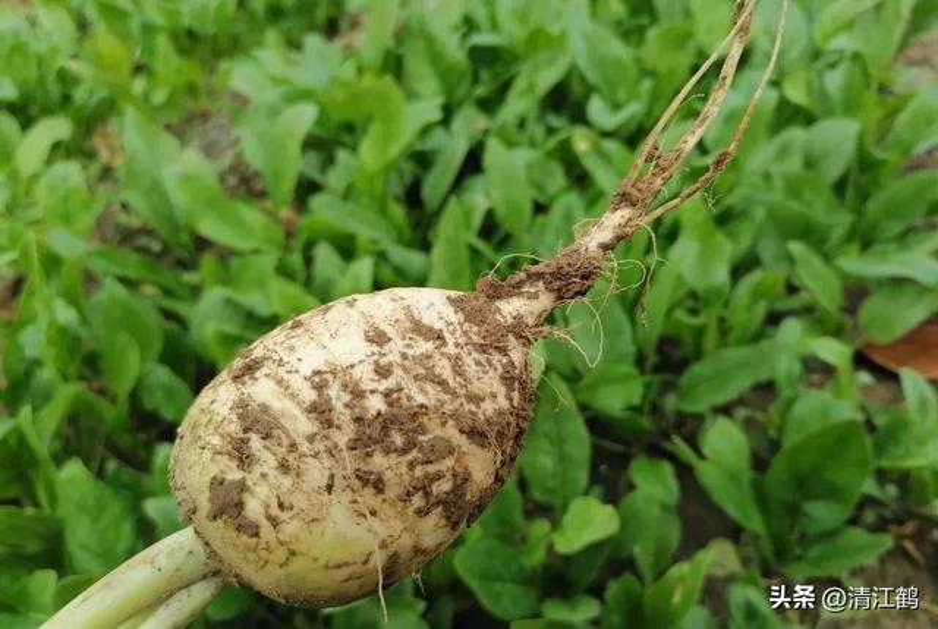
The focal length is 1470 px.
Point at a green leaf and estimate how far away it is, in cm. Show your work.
Position in the image: (150, 178)
Endpoints: (131, 109), (175, 247)
Span in the image = √((175 - 131)² + (247 - 109)²) = 145 px
Physical span ≈ 6.5 cm
Depth = focal length · physical span / span in the image = 1470 · 6.5 / 145 = 65.9 cm
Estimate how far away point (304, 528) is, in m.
0.437
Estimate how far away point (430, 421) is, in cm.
44.8
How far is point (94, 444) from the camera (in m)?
0.580
